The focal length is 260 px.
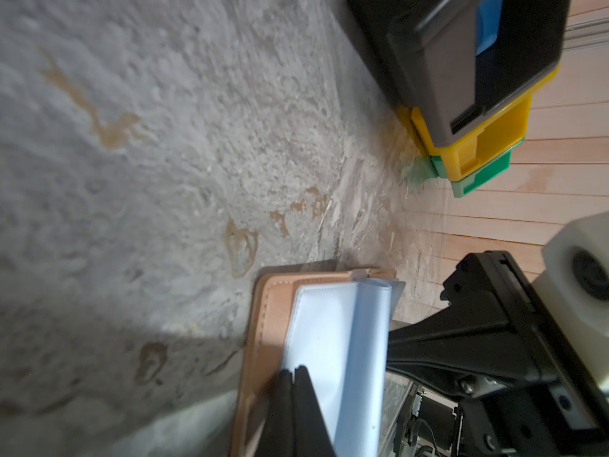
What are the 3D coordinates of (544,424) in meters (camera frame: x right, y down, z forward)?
(0.125, 0.095, 0.137)

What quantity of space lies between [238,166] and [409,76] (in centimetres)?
8.1

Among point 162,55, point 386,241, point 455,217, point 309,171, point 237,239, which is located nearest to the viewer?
point 162,55

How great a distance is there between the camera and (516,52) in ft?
0.523

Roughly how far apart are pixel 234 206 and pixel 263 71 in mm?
38

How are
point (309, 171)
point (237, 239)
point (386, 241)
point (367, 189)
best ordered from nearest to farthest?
1. point (237, 239)
2. point (309, 171)
3. point (367, 189)
4. point (386, 241)

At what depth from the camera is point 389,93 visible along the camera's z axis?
0.165 meters

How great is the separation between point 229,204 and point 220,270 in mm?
17

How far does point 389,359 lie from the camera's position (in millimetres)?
148

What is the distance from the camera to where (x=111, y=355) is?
0.160 feet

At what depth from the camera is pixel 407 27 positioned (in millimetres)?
84

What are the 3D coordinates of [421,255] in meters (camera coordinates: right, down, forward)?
(0.159, 0.036, 0.357)

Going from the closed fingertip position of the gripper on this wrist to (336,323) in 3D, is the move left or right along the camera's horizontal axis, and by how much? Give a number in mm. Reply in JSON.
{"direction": "right", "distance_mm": 20}

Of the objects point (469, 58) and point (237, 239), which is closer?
point (237, 239)

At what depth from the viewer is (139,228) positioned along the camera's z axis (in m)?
0.051

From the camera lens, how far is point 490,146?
26.4 centimetres

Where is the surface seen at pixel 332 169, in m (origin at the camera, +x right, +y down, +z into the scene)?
(0.012, -0.024, 0.116)

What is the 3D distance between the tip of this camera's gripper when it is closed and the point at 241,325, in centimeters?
3.2

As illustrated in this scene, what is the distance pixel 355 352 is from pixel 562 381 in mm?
102

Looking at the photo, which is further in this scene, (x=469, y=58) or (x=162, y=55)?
(x=469, y=58)

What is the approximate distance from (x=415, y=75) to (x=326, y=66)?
0.036 metres

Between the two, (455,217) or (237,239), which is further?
(455,217)

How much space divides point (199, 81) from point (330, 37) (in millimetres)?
66

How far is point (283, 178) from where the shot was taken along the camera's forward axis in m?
0.088

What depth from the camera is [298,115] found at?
90 millimetres

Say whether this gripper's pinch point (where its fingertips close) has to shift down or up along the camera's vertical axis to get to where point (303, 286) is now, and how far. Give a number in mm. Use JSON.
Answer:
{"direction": "up", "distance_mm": 32}

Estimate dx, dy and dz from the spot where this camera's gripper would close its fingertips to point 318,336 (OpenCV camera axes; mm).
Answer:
(11, -9, 19)
